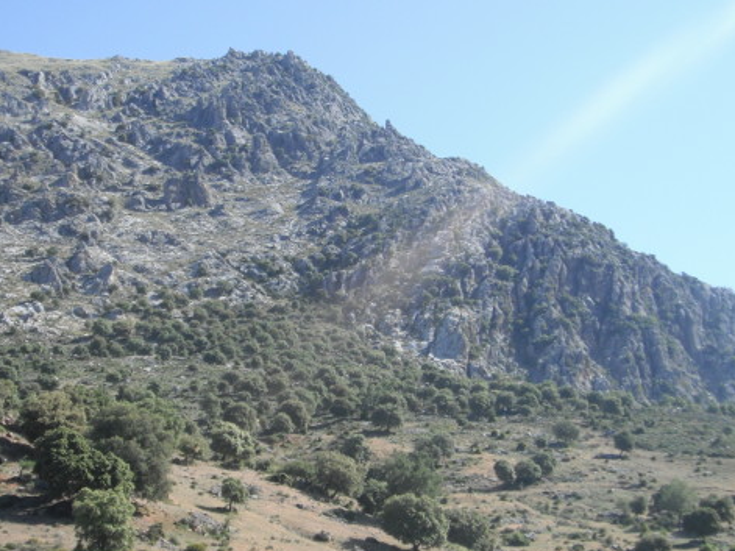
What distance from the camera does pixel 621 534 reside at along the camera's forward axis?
2666 inches

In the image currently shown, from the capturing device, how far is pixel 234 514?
159ft

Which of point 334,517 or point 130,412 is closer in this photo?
point 130,412

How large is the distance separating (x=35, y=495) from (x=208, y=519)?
37.3 ft

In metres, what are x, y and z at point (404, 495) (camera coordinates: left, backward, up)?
(-2.80, -55.14, -17.45)

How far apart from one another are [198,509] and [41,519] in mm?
11560

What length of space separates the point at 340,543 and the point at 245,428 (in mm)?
29056

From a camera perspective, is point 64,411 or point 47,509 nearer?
point 47,509

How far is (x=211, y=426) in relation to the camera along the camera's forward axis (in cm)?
6991

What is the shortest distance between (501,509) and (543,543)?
7750 mm

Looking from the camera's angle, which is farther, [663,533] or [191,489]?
[663,533]

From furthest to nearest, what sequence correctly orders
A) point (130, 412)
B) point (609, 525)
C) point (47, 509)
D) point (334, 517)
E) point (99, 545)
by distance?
point (609, 525), point (334, 517), point (130, 412), point (47, 509), point (99, 545)

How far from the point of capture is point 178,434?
191 ft

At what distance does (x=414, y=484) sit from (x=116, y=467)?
31300mm

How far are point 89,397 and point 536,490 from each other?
161ft

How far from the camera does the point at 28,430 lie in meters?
48.6

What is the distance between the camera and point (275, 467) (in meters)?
67.8

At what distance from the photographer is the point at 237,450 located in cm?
6465

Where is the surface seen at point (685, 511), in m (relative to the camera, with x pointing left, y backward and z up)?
(-30.60, -71.85, -23.25)

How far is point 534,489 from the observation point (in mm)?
78930

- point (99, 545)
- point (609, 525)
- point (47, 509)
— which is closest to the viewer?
point (99, 545)

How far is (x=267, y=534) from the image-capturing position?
1840 inches

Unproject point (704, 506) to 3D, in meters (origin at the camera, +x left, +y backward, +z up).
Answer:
(-31.43, -69.96, -22.12)
